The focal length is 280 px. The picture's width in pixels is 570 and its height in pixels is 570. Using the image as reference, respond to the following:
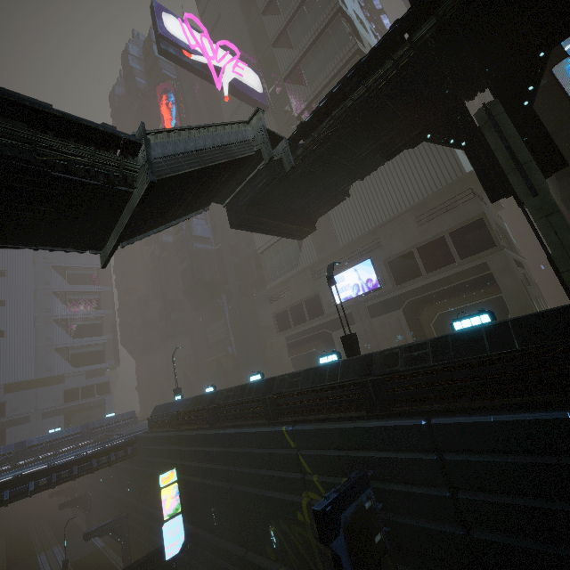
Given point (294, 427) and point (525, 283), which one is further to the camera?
point (525, 283)

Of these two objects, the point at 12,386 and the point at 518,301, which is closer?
the point at 518,301

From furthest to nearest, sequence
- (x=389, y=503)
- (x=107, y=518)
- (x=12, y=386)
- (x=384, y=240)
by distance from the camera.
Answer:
(x=12, y=386) → (x=107, y=518) → (x=384, y=240) → (x=389, y=503)

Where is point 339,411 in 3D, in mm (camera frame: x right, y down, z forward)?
(2165, 4982, 11266)

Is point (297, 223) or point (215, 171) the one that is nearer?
point (215, 171)

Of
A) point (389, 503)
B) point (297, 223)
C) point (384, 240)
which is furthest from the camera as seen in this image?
point (384, 240)

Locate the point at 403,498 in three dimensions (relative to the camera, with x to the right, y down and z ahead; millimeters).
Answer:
(3696, 6631, 8859)

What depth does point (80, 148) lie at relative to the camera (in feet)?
22.9

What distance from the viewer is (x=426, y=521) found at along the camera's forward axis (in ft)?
27.9

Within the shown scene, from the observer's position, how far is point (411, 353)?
31.7 ft

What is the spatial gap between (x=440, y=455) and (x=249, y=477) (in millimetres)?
9945

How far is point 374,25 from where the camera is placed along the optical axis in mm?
52719

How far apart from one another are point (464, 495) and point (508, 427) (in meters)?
2.39

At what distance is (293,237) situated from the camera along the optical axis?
1986 centimetres

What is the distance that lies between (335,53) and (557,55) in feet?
72.5

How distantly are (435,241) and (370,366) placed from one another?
626 inches

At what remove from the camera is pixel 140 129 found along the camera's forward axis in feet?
26.0

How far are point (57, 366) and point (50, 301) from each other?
13545mm

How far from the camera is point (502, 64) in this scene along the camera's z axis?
33.3ft

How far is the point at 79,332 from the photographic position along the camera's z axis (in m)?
60.9

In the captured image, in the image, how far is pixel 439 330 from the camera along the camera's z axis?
72.6 ft

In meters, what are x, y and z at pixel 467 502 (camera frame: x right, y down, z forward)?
(4.89, 5.85, 7.65)

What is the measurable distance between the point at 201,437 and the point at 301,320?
17290mm
